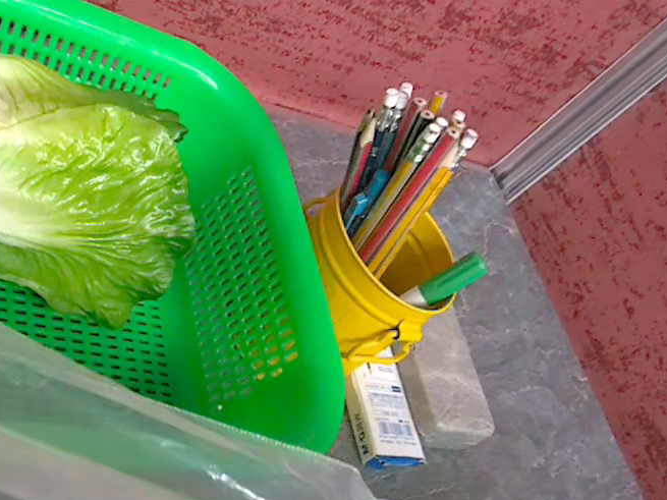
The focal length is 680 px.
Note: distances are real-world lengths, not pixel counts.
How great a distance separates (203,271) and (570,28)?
0.483 m

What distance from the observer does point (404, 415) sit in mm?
526

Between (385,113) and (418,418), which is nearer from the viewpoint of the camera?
(385,113)

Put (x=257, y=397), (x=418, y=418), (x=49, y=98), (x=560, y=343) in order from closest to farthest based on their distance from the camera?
(x=49, y=98) → (x=257, y=397) → (x=418, y=418) → (x=560, y=343)

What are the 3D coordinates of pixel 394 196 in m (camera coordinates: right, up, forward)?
(0.028, 0.025, 0.405)

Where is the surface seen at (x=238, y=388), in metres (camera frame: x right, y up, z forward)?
(-0.055, -0.076, 0.403)

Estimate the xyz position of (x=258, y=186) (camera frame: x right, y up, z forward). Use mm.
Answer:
(-49, 35, 440)

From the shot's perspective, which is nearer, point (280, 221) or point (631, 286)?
point (280, 221)

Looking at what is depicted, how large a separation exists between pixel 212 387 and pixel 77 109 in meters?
0.173

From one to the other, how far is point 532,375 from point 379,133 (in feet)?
1.233

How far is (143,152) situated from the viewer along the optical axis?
14.03 inches

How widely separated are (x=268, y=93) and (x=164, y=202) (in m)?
0.340

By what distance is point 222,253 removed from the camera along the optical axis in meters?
0.443

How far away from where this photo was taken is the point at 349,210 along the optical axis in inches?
16.59

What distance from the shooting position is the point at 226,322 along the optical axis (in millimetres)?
425

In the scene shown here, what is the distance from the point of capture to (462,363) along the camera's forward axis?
1.896ft

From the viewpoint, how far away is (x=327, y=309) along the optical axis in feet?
1.292

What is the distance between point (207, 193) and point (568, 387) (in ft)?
1.419

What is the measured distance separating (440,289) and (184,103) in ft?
0.631

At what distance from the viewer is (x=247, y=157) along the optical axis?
0.452 meters

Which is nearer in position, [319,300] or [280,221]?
[319,300]

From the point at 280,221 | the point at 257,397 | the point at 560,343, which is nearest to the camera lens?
the point at 257,397

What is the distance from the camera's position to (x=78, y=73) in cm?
41.7
